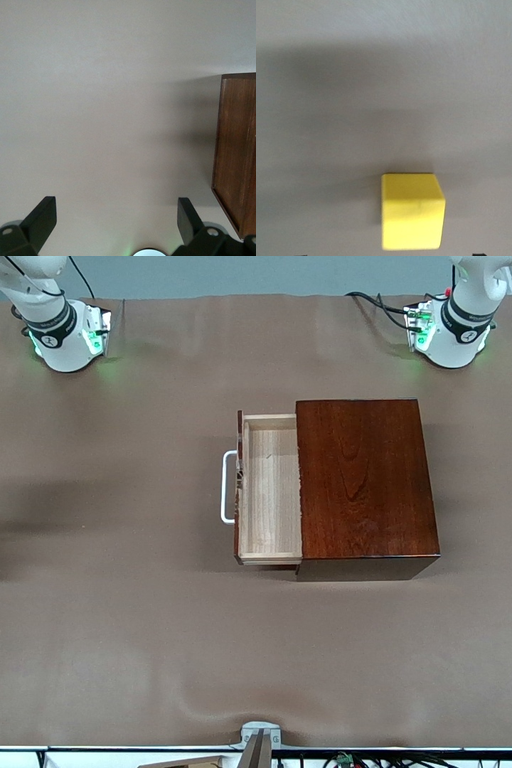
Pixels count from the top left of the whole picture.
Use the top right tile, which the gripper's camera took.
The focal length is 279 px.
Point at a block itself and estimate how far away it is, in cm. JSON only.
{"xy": [413, 211], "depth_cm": 21.5}
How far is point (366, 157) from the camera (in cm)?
24.6
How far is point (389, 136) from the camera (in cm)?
24.0
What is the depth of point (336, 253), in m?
0.285
